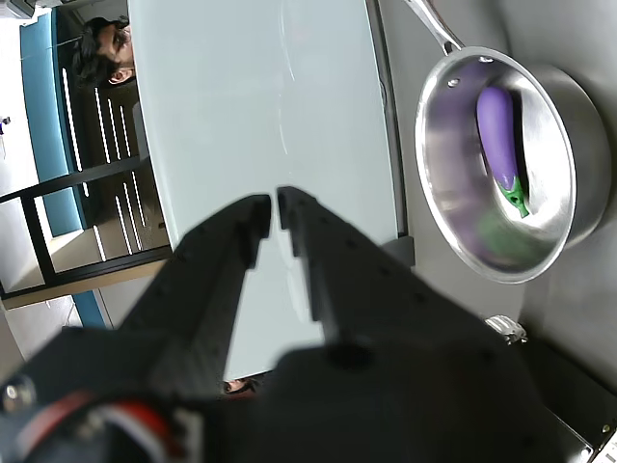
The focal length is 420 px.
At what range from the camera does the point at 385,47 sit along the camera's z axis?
58.6 cm

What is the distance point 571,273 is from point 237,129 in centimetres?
46.9

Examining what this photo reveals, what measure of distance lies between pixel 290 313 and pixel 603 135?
1.685 feet

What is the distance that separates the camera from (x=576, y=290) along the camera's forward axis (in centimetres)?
35.4

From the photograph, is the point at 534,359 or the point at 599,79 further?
the point at 534,359

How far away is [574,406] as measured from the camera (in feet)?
1.00

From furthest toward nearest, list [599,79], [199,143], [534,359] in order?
[199,143]
[534,359]
[599,79]

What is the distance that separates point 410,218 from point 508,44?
350 mm

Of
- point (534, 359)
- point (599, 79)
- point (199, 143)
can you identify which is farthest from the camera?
point (199, 143)

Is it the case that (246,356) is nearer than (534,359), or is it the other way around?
(534,359)

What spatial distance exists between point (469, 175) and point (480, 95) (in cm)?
9.3

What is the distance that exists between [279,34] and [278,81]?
75 millimetres

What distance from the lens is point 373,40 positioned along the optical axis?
588 millimetres

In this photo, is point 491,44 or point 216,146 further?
point 216,146

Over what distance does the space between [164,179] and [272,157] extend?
157 mm

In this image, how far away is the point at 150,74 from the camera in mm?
525

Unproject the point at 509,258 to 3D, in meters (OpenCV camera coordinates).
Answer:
(0.213, 0.025, 0.377)

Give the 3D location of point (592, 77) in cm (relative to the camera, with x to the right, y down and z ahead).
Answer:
(26.7, -14.3, 27.0)

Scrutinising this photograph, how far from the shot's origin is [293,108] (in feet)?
1.91

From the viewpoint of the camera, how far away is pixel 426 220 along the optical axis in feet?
2.01

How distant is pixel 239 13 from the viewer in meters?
0.53

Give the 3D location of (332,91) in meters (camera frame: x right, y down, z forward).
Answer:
(0.050, -0.213, 0.591)

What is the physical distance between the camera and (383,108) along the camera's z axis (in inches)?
24.30
